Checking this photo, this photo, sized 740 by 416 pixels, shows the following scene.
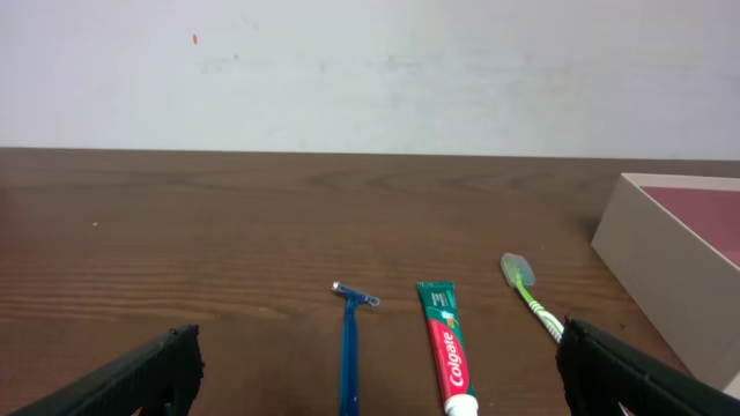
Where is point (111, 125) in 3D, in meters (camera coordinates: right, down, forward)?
(-0.405, -0.130, 0.578)

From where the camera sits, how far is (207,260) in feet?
1.24

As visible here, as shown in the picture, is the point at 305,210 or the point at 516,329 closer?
the point at 516,329

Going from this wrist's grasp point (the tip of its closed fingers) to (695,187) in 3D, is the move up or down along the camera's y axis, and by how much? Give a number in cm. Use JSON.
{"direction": "up", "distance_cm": 5.5}

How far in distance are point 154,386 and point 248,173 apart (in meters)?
0.50

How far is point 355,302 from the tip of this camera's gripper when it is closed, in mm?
245

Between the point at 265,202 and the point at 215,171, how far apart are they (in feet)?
0.41

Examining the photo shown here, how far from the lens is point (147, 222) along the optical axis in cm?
42.8

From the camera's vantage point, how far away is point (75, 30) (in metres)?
0.51

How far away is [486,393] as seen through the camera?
26.6 cm

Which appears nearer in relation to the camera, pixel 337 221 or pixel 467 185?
pixel 337 221

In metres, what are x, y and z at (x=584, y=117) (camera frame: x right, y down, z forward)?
(0.348, -0.150, 0.610)

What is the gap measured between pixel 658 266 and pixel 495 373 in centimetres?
17.6

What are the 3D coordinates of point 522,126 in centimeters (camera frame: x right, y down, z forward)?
(24.7, -13.6, 61.4)

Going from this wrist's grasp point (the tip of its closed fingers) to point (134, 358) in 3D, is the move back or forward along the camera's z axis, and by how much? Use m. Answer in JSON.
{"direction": "back", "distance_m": 0.023}

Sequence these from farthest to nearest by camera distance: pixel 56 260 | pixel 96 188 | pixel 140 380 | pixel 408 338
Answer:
1. pixel 96 188
2. pixel 56 260
3. pixel 408 338
4. pixel 140 380

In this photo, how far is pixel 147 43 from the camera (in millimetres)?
518

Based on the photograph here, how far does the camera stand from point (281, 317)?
319mm

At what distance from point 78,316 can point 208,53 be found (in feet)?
1.25

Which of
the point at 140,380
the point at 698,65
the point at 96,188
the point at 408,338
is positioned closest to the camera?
the point at 140,380

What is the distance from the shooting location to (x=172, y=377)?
0.271 ft

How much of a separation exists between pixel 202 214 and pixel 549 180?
491 mm

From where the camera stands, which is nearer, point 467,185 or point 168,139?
point 467,185

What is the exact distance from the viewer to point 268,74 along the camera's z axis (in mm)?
550

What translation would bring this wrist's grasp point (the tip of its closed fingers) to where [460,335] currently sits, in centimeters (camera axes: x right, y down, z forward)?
(7.0, 6.5, 19.7)

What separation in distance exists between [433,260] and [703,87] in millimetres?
565

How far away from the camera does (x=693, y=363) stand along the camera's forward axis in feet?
0.93
